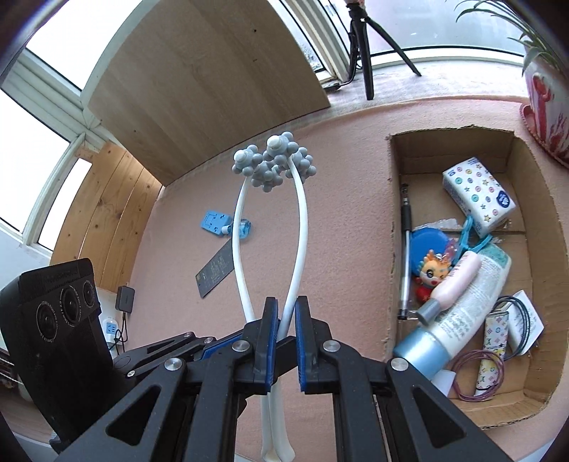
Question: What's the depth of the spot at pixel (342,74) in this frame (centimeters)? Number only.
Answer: 36.1

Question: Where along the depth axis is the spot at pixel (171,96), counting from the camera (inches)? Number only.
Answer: 14.1

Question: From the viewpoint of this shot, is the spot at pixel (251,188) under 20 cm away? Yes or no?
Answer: No

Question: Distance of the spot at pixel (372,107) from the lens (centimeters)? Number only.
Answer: 29.0

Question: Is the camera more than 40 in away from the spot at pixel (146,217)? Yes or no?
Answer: No

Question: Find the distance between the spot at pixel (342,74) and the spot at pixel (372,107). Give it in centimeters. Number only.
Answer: 16.6

